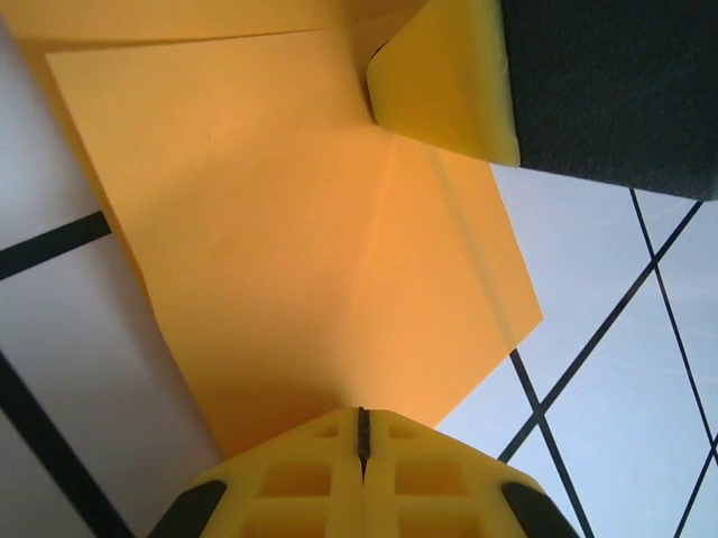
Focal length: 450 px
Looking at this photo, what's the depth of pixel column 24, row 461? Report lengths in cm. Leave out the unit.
6.5
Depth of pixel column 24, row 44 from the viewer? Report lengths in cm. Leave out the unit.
6.6
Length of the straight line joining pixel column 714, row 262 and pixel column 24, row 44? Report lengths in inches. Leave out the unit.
11.2
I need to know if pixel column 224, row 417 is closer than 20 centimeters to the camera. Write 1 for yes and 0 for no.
1
